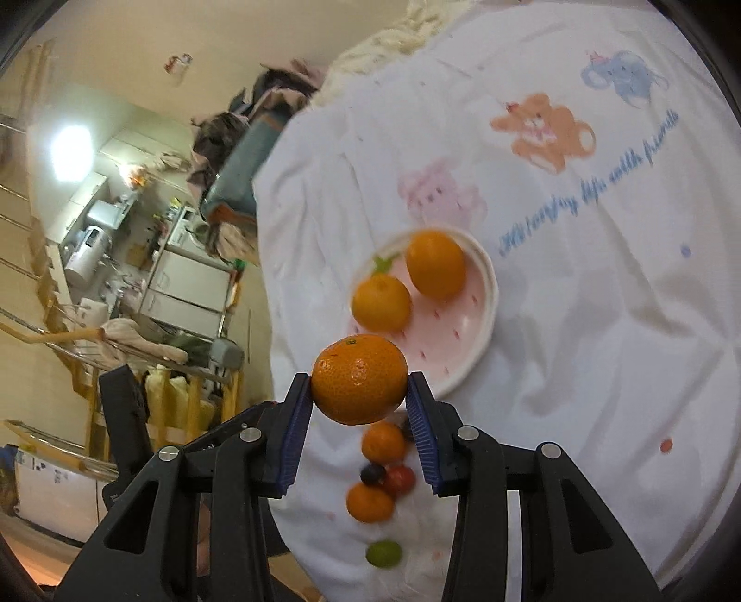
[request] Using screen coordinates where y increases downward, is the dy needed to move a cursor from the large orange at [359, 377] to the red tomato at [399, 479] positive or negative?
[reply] Positive.
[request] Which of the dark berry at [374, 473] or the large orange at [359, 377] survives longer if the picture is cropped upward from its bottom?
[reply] The large orange.
